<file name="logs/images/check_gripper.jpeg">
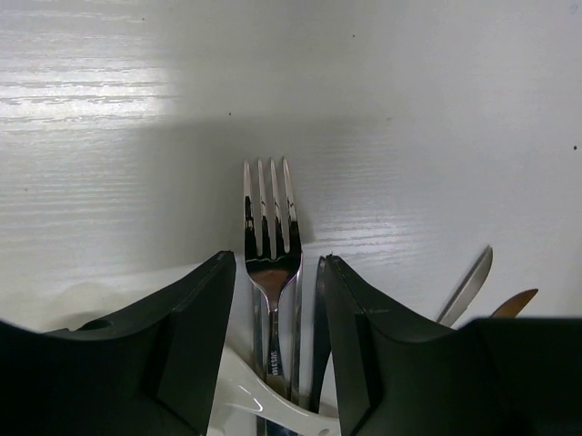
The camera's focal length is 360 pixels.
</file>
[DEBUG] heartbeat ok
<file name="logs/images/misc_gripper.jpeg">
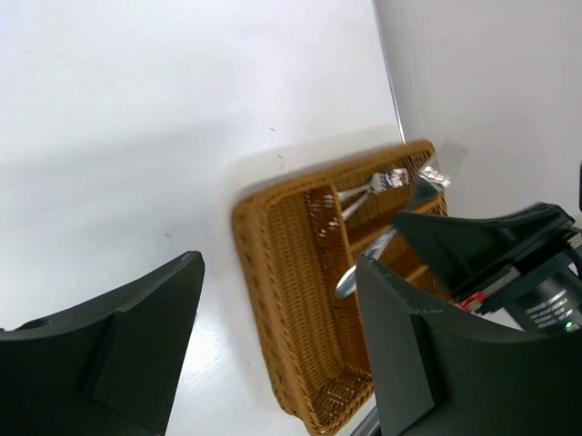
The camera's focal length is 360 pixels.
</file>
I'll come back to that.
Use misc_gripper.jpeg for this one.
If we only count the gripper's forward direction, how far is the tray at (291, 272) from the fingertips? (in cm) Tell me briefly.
14.9 cm along the approach axis.
